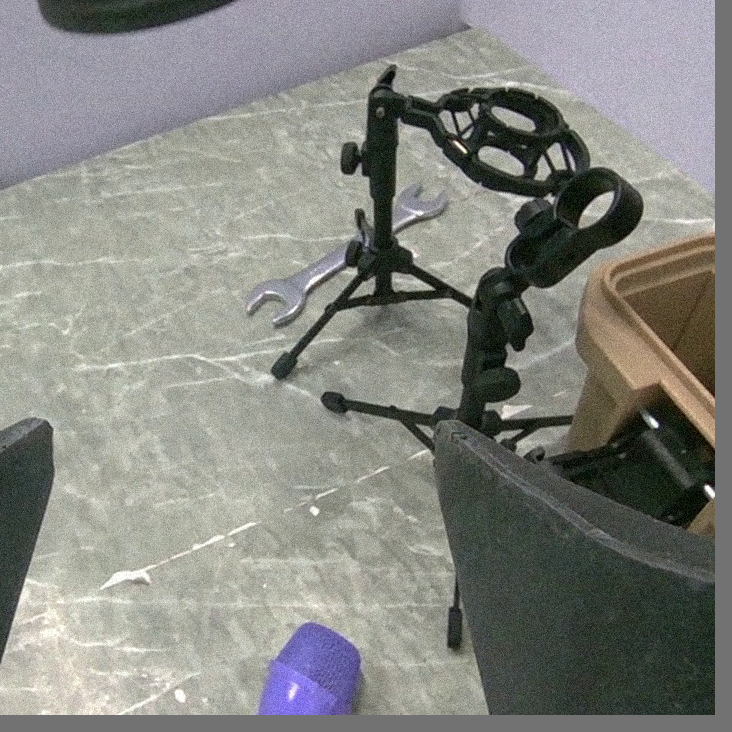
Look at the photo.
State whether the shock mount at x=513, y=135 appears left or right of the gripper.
right
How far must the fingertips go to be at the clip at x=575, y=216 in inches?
about 8.2 inches
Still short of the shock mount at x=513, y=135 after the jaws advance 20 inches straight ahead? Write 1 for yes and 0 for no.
0
